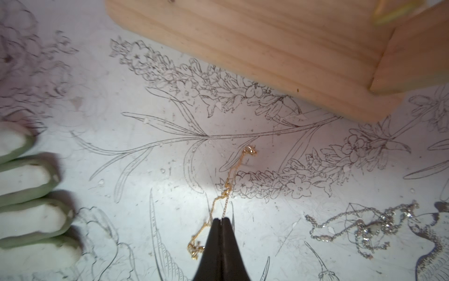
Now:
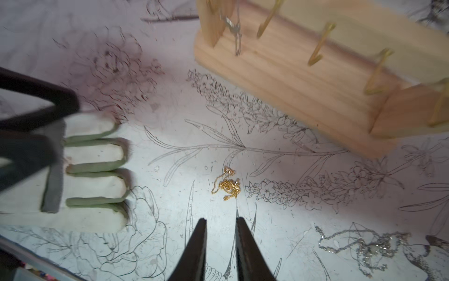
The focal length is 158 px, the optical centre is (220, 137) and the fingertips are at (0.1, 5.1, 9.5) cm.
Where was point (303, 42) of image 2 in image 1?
out of view
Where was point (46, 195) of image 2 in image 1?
out of view
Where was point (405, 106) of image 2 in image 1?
[420, 41]
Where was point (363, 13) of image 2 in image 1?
out of view
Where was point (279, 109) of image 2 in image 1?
[245, 75]
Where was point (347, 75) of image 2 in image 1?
[334, 6]
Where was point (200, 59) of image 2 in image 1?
[121, 20]
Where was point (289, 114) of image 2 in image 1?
[260, 81]
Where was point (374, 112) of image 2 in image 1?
[375, 56]
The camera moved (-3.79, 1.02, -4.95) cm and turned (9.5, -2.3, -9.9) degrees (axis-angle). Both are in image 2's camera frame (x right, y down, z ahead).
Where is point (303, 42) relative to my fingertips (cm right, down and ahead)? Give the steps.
Match in image 1: out of view, so can't triangulate
Depth by eye ≈ 18.6 cm
Right of the camera ≈ 9.9 cm
Down from the camera ≈ -10.5 cm
Offset = (right, down, depth) - fingertips = (9.9, -10.5, 18.6) - (0.1, 5.1, 9.5) = (9.8, -15.6, 9.1) cm
Between the fingers? no
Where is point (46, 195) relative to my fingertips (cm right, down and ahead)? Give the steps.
Match in image 1: out of view, so can't triangulate
Depth by eye ≈ 21.1 cm
Right of the camera ≈ -23.3 cm
Down from the camera ≈ 7.2 cm
Offset = (right, down, depth) - fingertips = (-23.3, 7.2, 21.1) - (0.1, 5.1, 9.5) = (-23.4, 2.1, 11.6) cm
Between the fingers? no
